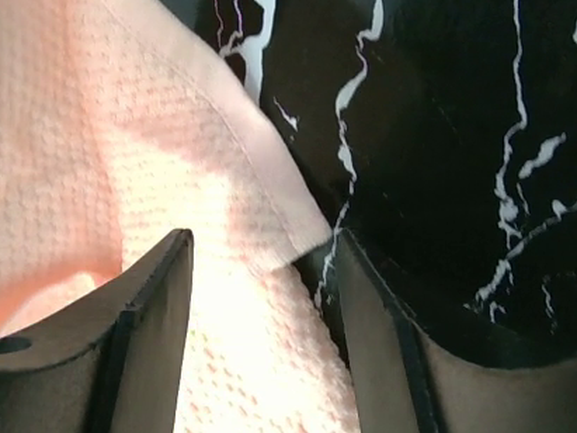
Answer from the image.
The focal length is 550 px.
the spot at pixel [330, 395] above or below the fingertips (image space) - below
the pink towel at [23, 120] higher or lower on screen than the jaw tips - higher
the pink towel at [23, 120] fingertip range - 7.3 centimeters
